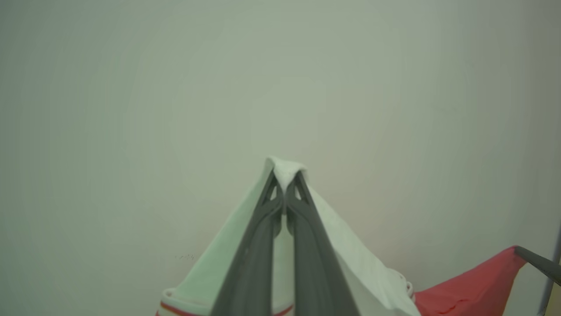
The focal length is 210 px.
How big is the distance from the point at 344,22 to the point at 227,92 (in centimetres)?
23.2

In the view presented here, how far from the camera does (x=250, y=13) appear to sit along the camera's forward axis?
315 millimetres

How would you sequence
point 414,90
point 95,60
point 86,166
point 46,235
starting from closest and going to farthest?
point 46,235 → point 86,166 → point 95,60 → point 414,90

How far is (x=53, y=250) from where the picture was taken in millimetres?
200

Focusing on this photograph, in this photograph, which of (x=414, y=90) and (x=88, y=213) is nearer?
(x=88, y=213)

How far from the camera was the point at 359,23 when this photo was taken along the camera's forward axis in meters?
0.356

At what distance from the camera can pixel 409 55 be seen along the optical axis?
0.382 meters

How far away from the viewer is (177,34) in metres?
0.297

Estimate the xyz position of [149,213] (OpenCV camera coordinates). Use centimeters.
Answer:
(-15.6, 5.6, 24.9)

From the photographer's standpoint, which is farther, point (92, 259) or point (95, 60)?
point (95, 60)

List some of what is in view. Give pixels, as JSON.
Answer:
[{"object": "hem", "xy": [175, 303]}, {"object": "garment", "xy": [350, 263]}]

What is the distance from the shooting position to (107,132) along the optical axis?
0.898 feet

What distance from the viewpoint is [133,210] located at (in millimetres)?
234

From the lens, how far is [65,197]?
0.204 metres

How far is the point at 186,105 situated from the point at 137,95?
0.067 metres

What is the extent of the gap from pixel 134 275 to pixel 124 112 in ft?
0.695

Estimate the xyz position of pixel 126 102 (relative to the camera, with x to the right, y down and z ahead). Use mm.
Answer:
(-215, -92, 287)

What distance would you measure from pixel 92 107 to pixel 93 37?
0.097 m
